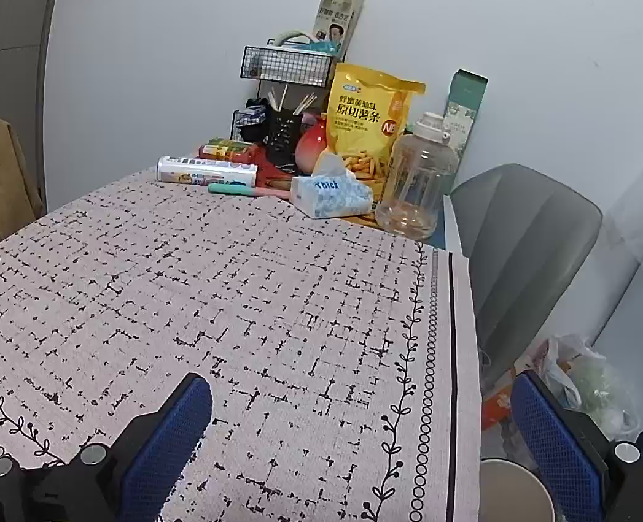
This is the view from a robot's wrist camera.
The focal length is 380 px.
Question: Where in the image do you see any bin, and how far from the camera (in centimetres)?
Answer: (513, 516), 60.1 centimeters

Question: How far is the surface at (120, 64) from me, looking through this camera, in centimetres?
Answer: ~118.8 centimeters

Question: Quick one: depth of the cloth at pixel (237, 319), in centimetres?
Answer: ~40.2 centimeters

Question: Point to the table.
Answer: (359, 307)

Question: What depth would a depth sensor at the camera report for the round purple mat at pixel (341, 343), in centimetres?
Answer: This image doesn't seem to have a round purple mat in it.

